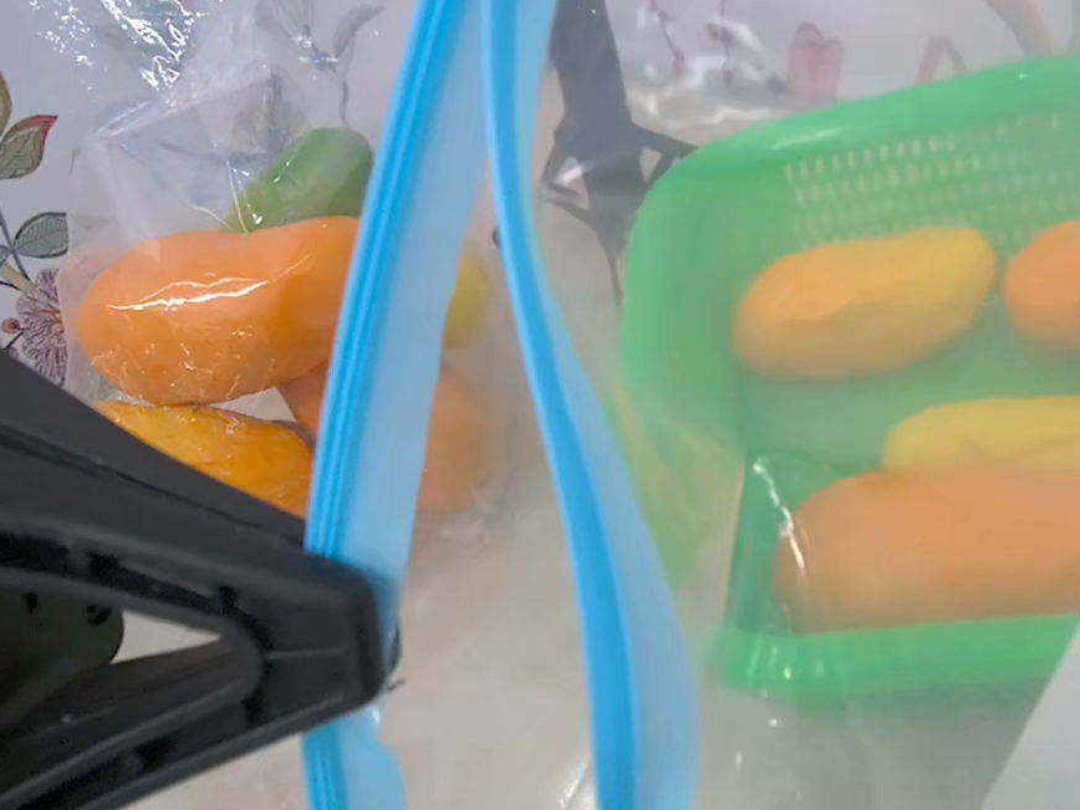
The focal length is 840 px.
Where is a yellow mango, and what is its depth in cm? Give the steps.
Position in the image: (854, 309)
Endpoints: (731, 327), (992, 287)
Apparent size = sqrt((992 - 731)^2 + (327 - 287)^2) = 264 px
Real size: about 11.2 cm
Distance from the camera = focal length * real size / apparent size = 840 * 11.2 / 264 = 35.6 cm
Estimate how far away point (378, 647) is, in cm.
9.2
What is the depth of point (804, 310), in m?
0.37
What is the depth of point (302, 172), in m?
0.39
